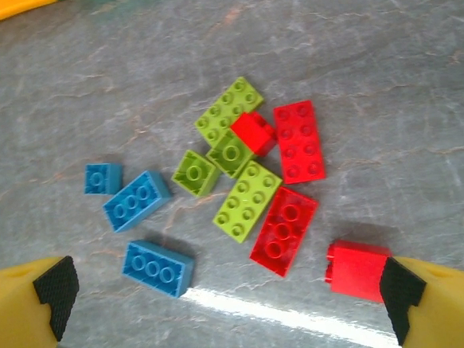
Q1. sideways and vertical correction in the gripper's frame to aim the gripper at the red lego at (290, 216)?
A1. 5.0 centimetres right / 8.0 centimetres down

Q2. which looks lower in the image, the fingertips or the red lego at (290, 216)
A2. the fingertips

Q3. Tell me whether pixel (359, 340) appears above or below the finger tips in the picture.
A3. below

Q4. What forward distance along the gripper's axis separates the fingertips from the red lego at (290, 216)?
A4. 13.2 centimetres

